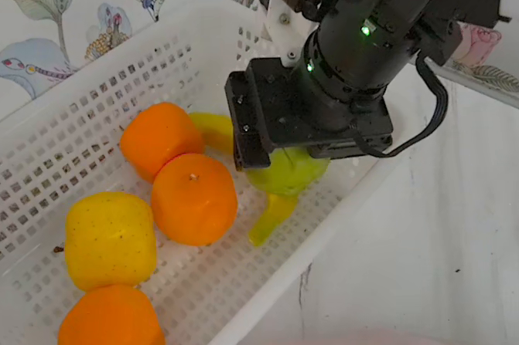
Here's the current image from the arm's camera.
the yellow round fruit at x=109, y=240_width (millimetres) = 67
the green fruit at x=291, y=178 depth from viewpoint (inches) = 16.4
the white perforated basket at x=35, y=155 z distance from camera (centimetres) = 44.0
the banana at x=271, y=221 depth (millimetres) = 451
